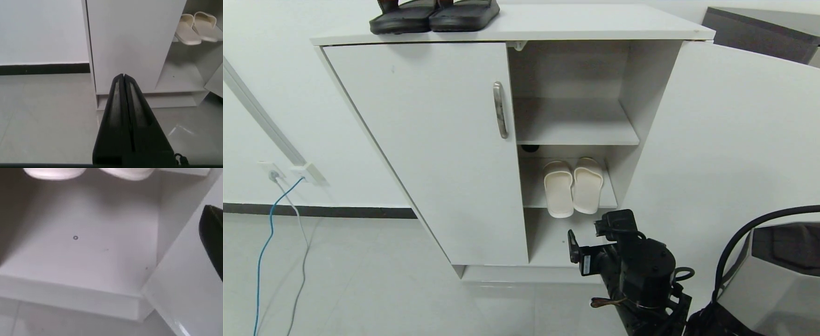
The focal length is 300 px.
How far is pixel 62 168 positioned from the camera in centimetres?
29.3

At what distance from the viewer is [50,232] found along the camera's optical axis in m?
0.509

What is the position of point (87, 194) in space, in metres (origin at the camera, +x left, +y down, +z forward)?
(0.046, -0.105, 0.541)

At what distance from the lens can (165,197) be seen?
508 millimetres

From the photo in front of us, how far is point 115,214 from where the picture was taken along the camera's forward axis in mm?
531

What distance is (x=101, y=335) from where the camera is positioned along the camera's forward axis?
0.585 m

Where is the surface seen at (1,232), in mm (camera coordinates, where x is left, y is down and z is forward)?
(193, -33, 503)

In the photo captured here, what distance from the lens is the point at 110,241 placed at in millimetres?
508

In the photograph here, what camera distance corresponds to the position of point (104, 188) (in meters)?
0.546

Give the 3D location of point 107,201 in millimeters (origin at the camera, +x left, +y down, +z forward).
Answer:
(9, -91, 539)

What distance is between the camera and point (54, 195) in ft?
1.768

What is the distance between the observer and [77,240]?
1.657 ft
